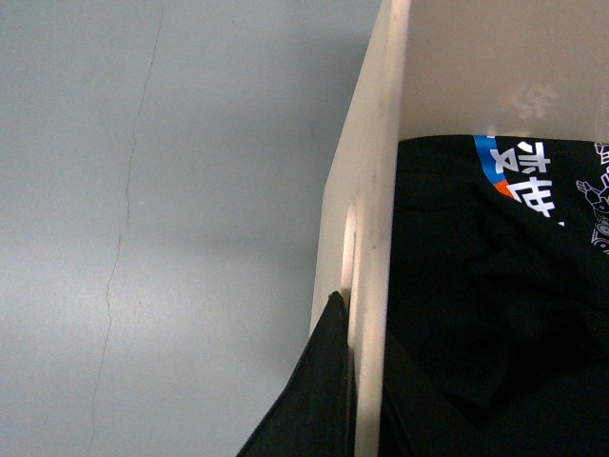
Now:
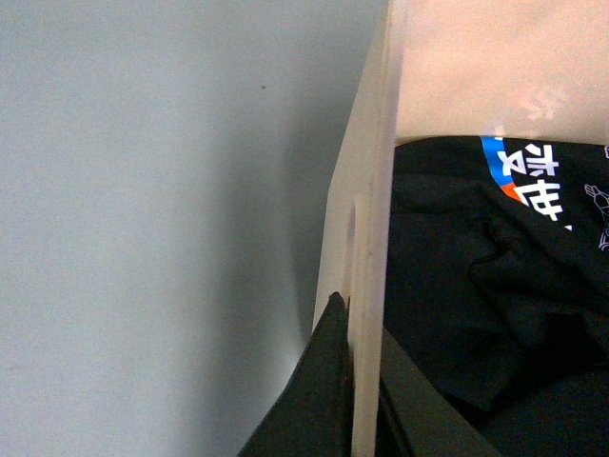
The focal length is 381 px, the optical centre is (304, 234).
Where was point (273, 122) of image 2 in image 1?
[257, 88]
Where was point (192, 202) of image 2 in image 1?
[169, 177]
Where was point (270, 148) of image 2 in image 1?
[254, 116]
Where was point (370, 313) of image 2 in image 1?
moved
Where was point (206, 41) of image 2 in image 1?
out of view
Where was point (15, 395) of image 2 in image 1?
out of view
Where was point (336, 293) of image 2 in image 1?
on the gripper
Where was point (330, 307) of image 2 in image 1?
on the gripper
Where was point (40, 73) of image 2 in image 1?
out of view
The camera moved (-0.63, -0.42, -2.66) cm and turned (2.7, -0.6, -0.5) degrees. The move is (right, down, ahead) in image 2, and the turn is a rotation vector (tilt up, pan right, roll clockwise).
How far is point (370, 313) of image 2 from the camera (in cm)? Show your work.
Match in image 1: it moved, so can't triangulate
Depth ≈ 6.9 cm
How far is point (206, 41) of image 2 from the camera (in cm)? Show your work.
Match in image 1: out of view, so can't triangulate
Depth ≈ 35.0 cm
